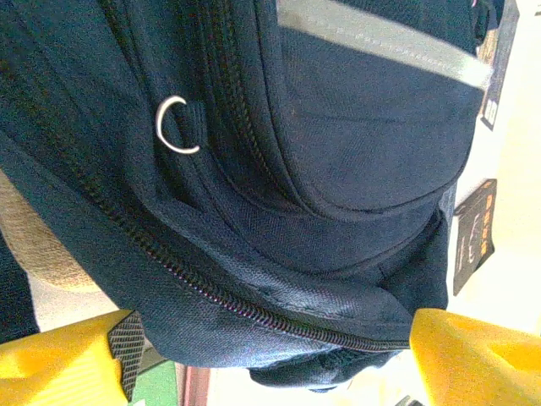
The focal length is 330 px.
**Question:** What's the range from the camera to pixel column 464, row 310? (in millimetres) A rough figure will do. Say it as you would aloud.
**Answer:** Seven hundred fifteen millimetres.

**Question:** What's the distance from my viewpoint to pixel column 105, row 78? (in millimetres) A rough figure will do. Say it as you would aloud.
**Answer:** Sixty-eight millimetres.

**Question:** Do you think pixel column 478, row 201 or pixel column 22, row 218 is closer to the camera?
**Answer:** Pixel column 22, row 218.

**Question:** How far off is pixel column 197, row 95 from whoever took this picture? (in millimetres) A rough figure will do. Say it as you would aloud.
**Answer:** Eighty-one millimetres.

**Question:** Could you work out the distance between pixel column 478, row 201 and pixel column 105, row 78? (in millimetres) A rough figure will do. Say it as you would aloud.
**Answer:** Six hundred millimetres.

